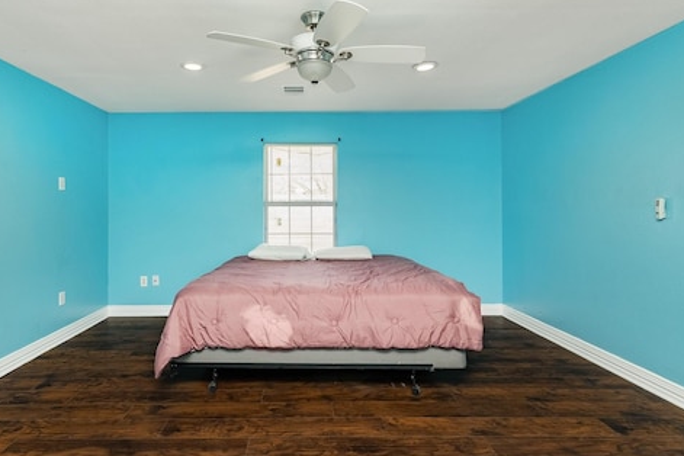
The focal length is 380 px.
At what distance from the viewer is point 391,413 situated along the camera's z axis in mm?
2291

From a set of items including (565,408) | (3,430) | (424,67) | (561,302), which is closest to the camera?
(3,430)

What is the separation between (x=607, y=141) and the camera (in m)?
3.03

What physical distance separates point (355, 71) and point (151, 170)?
251 centimetres

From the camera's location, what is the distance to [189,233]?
162 inches

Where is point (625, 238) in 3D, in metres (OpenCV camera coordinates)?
(1.93, 0.06, 2.93)

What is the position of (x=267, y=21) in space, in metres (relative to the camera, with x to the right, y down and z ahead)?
(-0.43, -1.18, 2.08)

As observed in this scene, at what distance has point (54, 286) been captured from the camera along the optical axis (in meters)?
3.08

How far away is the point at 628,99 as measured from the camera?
9.27 ft

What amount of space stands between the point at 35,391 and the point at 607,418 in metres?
3.40

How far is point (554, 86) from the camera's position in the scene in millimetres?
3586

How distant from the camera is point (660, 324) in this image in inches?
106

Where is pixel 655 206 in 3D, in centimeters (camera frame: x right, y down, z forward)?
(195, -15, 267)

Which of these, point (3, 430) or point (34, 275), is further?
point (34, 275)

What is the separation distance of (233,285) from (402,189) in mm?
2441

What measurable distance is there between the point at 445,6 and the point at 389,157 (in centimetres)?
231

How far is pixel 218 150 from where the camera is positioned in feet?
13.4

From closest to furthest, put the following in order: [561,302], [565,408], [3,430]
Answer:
1. [3,430]
2. [565,408]
3. [561,302]

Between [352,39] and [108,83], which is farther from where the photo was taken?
[108,83]

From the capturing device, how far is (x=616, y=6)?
218 cm

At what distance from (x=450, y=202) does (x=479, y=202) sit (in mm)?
324

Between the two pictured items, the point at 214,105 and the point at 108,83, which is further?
the point at 214,105

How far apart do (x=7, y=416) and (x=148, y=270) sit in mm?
2150
